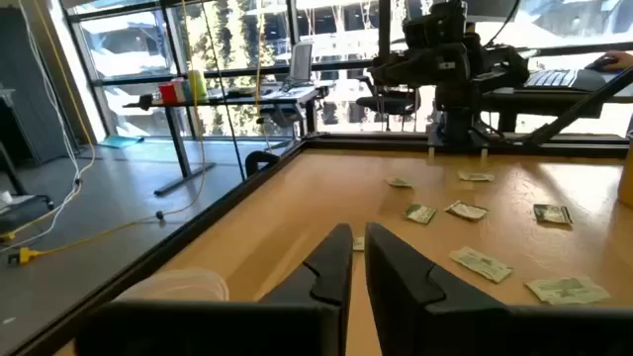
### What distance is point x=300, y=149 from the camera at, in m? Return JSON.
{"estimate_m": 0.807}

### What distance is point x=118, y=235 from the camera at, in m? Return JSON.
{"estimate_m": 2.178}

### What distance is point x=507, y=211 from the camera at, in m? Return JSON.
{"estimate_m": 0.468}

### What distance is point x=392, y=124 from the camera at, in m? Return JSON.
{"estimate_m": 3.214}

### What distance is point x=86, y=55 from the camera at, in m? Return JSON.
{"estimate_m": 3.657}

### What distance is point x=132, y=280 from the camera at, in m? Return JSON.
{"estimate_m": 0.376}

